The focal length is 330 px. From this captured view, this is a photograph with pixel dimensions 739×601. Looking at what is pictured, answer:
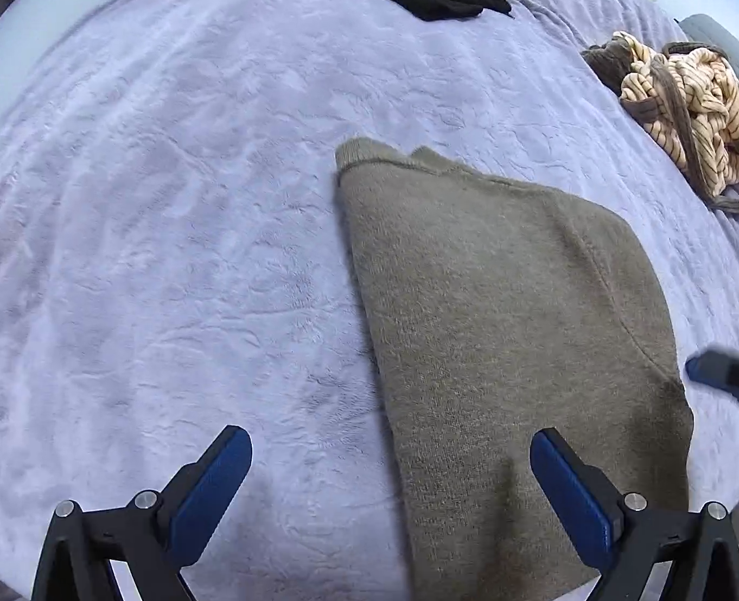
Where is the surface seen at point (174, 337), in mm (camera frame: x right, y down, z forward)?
(-109, 18, 164)

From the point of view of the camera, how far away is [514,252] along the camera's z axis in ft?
0.65

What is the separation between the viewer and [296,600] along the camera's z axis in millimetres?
119

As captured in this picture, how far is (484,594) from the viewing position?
0.376 feet

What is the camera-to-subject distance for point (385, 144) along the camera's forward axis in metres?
0.23

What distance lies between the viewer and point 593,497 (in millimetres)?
61

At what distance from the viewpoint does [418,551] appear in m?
0.13

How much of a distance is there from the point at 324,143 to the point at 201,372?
0.17 metres

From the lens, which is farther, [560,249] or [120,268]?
[560,249]

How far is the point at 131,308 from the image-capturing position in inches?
6.44

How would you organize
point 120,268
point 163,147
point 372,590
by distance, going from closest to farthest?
point 372,590 → point 120,268 → point 163,147

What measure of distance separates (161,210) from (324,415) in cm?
16.7

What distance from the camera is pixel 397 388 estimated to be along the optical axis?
0.523ft

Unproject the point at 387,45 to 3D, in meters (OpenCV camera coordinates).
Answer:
(0.015, -0.284, 0.293)

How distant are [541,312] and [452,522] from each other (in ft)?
0.42

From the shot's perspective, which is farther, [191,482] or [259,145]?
[259,145]

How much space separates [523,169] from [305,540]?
0.31 m
